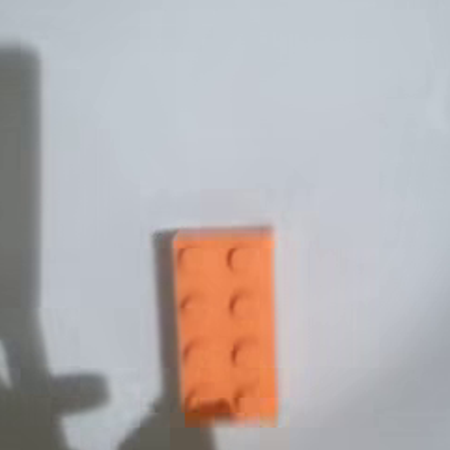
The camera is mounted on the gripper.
Q: will need to grip the orange lego block at (x=225, y=325), how wide is it
No need to be exact.
A: Looks like 2 cm.
Q: What's the overall length of the orange lego block at (x=225, y=325)? No need to be exact.
A: Around 4 cm long.
Q: What's the distance to the orange lego block at (x=225, y=325) from the camera position? No need to be exact.
A: It's about 12 cm away.
Q: How far is the white plate at (x=449, y=51) from me, looking through this camera? No need to be exact.
A: Close to 12 cm.
